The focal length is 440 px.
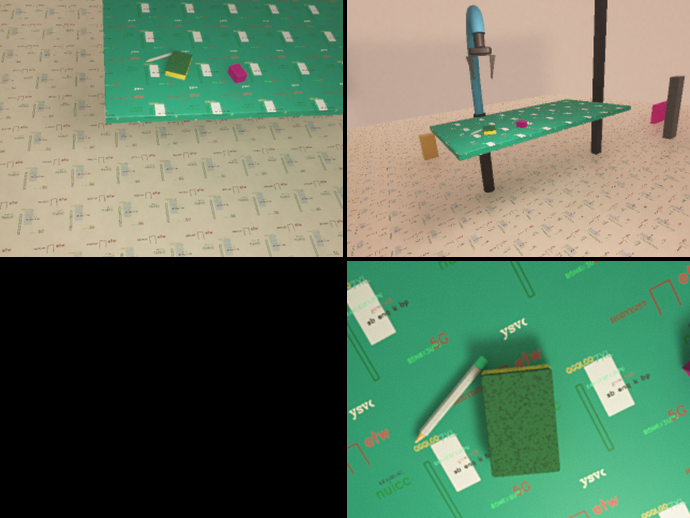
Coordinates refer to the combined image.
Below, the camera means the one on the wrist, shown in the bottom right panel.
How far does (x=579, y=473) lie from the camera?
43.1 cm

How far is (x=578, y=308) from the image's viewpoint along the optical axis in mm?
397

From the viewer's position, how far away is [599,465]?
0.43 metres

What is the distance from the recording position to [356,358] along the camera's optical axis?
40.2 centimetres

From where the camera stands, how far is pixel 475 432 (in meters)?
0.42

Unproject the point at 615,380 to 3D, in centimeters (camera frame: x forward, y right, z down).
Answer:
(41.2, 8.9, -0.8)

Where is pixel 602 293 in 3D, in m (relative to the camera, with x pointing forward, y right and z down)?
(0.395, 0.075, -0.086)

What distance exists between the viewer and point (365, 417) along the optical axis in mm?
415

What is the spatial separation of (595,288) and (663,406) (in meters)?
0.13

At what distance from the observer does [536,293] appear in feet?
1.29

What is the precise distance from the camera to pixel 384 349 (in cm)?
40.1
